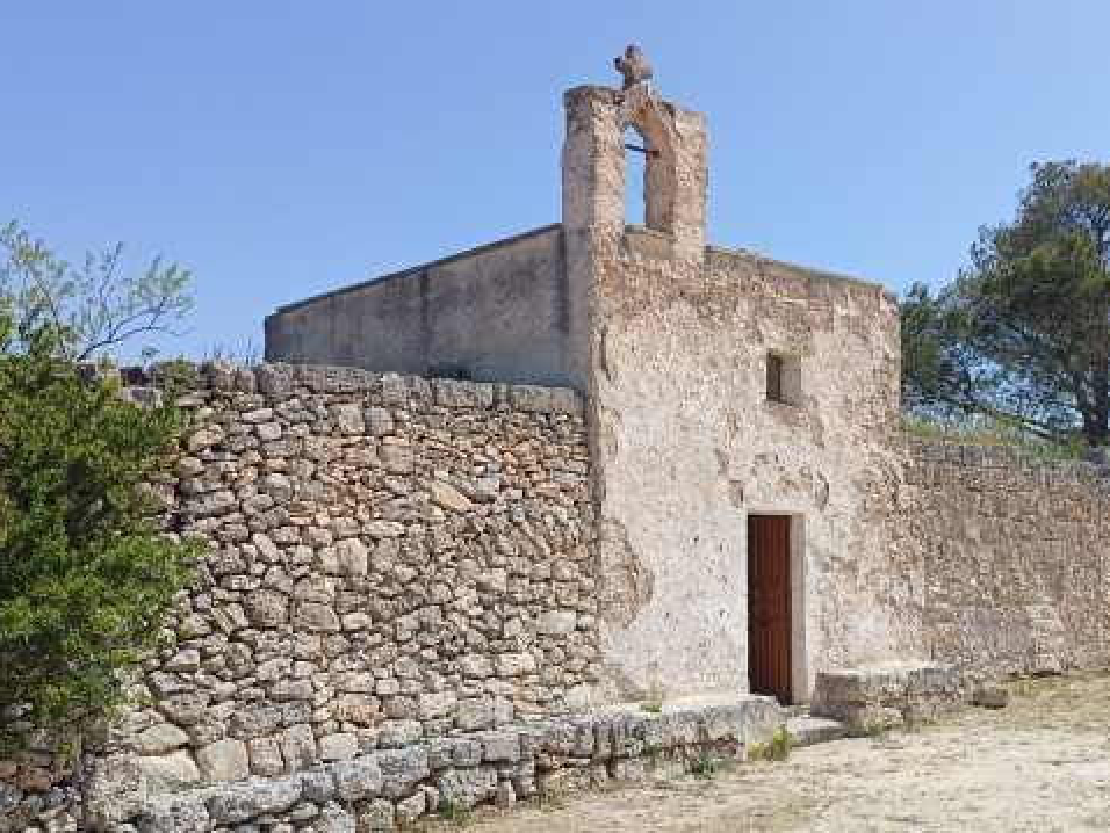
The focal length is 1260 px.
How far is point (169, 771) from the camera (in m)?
6.672
